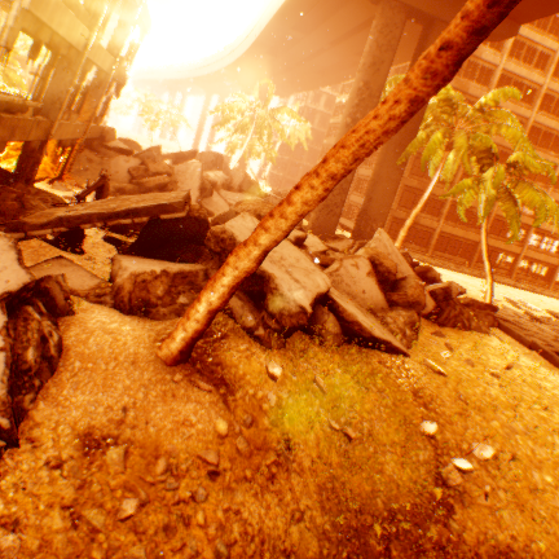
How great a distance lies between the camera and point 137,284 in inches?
312

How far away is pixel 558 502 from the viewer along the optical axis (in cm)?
832

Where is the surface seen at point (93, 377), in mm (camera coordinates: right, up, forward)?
(-2754, -1408, 6233)

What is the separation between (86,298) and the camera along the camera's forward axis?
7.78 metres

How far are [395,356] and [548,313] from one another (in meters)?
25.8

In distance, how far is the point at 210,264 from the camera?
360 inches

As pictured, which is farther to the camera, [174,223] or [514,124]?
[514,124]

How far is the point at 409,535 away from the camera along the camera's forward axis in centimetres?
694

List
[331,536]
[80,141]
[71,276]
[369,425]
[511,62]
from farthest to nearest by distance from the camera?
[511,62] > [80,141] > [71,276] > [369,425] > [331,536]

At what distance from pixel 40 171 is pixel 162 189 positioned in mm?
5311

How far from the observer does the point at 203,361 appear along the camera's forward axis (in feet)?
23.5

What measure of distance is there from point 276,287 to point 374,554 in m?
4.46

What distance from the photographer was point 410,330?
11.7 metres

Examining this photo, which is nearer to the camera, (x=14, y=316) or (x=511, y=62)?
(x=14, y=316)

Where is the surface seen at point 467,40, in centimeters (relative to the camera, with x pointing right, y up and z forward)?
(142, 181, 298)

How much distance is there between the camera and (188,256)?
10411mm

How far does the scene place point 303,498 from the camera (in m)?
6.48

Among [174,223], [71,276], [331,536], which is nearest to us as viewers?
[331,536]

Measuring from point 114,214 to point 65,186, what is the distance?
9198 millimetres

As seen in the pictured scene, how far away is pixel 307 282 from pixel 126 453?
4828 mm

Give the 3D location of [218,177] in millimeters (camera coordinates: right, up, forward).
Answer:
(-3754, 6256, 24515)

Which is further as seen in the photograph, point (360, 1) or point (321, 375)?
point (360, 1)

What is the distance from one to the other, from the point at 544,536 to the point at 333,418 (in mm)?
4066
